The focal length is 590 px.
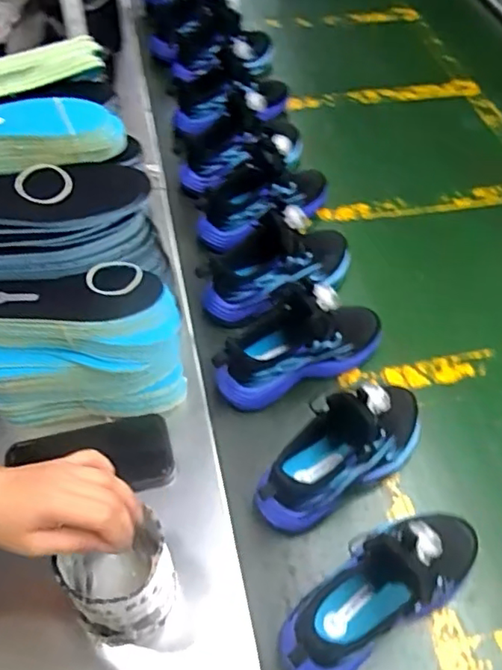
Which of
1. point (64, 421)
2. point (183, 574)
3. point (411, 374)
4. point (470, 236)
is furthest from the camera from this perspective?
point (470, 236)

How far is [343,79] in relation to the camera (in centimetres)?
124.3

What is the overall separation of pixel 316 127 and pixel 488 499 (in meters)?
0.720

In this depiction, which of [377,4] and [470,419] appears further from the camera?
[377,4]

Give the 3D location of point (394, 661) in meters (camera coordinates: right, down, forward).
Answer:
(0.129, 0.294, 0.522)

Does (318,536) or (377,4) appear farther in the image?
(377,4)

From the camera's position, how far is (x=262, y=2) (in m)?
1.414

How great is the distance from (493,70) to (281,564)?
121.8 cm

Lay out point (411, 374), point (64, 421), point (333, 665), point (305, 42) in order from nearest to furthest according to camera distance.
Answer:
point (333, 665) → point (64, 421) → point (411, 374) → point (305, 42)

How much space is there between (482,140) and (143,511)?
87.0 cm

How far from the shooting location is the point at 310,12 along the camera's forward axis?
1384 millimetres

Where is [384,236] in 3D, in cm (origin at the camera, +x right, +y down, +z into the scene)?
(19.3, -14.1, 85.3)

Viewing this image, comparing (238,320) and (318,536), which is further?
(238,320)

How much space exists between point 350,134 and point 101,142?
61.2 centimetres

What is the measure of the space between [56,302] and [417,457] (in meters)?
0.410

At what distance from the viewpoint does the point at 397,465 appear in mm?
614

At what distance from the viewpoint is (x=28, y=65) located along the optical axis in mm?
653

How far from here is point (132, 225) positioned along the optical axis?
0.582 meters

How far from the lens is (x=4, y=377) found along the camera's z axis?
575 millimetres

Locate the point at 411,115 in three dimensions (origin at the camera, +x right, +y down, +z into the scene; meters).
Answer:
(0.287, -0.389, 1.058)

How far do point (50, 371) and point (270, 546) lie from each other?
27.6cm

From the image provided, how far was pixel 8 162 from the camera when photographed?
0.581 m

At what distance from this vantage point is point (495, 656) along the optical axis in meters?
0.524
